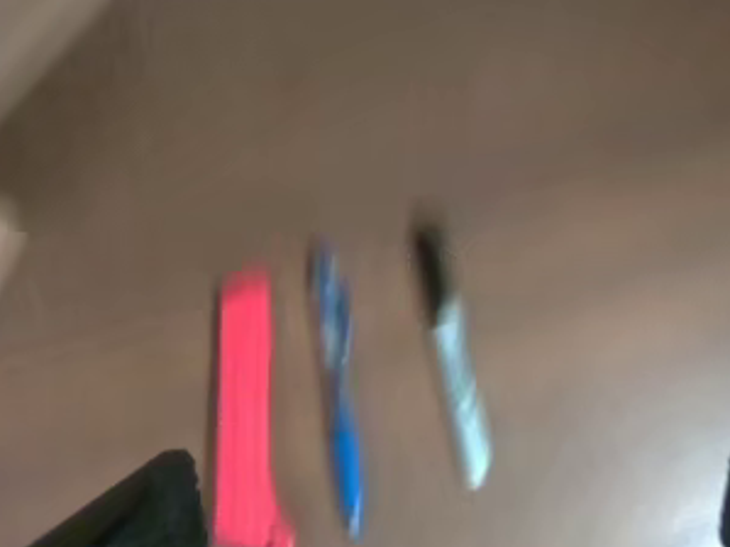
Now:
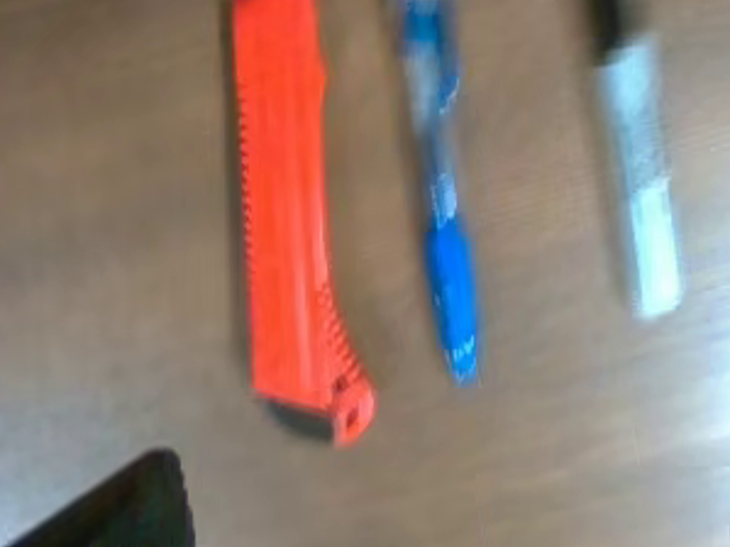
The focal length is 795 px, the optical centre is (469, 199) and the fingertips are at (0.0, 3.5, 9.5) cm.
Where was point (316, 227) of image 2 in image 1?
[263, 428]
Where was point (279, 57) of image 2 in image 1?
[247, 322]
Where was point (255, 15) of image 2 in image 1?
[234, 299]
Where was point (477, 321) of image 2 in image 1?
[362, 494]
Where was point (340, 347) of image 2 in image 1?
[274, 511]
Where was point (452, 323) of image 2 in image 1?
[347, 492]
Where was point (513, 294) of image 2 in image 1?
[386, 480]
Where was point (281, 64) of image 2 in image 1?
[248, 326]
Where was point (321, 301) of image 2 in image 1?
[263, 478]
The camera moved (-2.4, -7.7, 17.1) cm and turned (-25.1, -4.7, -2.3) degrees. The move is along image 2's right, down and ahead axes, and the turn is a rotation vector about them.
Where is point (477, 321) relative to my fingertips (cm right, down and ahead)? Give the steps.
Same point in image 1: (362, 494)
Lens distortion: small
With the camera's turn undone = (362, 494) rotated by (25.1, 4.7, 2.3) degrees = (429, 129)
Disparity in y = 129 − 321 = -192 px
Pixels from centre = 129 − 199 = -70 px
Depth = (focal length × move down − pixels from centre × move ahead) ÷ disparity = (795 × (-7.7) − (-70) × 17.1) ÷ (-192) = (-6121.5 − (-1197)) ÷ (-192) = -4924.5 ÷ (-192) = 25.6 cm
Right of the camera = (x − centre x) × depth ÷ focal length = (477 − 469) × 25.6 ÷ 795 = 0.3 cm
Down from the camera = (y − centre y) × depth ÷ focal length = (321 − 199) × 25.6 ÷ 795 = 3.9 cm
Offset = (right, down, depth) − fingertips = (0.3, 3.9, 25.6) − (0.0, 3.5, 9.5) = (0.3, 0.4, 16.1) cm
Between the fingers? no
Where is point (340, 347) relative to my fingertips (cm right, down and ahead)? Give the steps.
Same point in image 1: (274, 511)
Lens distortion: small
With the camera's turn undone = (274, 511) rotated by (25.1, 4.7, 2.3) degrees = (349, 140)
Disparity in y = 140 − 347 = -207 px
Pixels from centre = 140 − 199 = -59 px
Depth = (focal length × move down − pixels from centre × move ahead) ÷ disparity = (795 × (-7.7) − (-59) × 17.1) ÷ (-207) = (-6121.5 − (-1008.9)) ÷ (-207) = -5112.6 ÷ (-207) = 24.7 cm
Right of the camera = (x − centre x) × depth ÷ focal length = (340 − 469) × 24.7 ÷ 795 = -4.0 cm
Down from the camera = (y − centre y) × depth ÷ focal length = (347 − 199) × 24.7 ÷ 795 = 4.6 cm
Offset = (right, down, depth) − fingertips = (-4.0, 4.6, 24.7) − (0.0, 3.5, 9.5) = (-4.0, 1.1, 15.2) cm
Between the fingers? no
